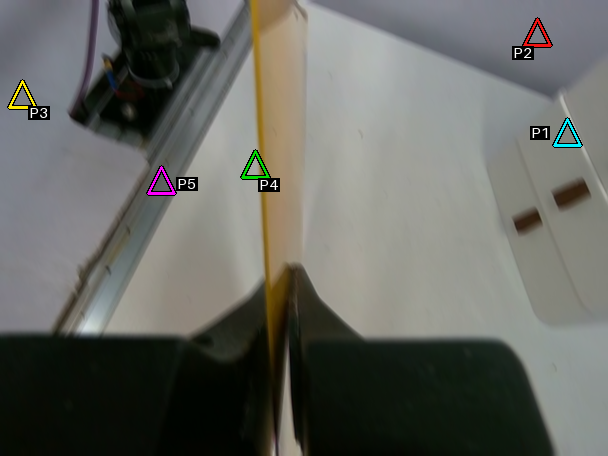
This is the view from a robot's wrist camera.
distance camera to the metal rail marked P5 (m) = 0.471
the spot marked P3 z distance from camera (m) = 0.473
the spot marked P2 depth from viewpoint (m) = 0.636
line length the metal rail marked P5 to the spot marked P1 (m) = 0.502
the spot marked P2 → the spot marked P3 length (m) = 0.801
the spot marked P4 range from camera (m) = 0.504
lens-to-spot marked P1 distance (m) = 0.444
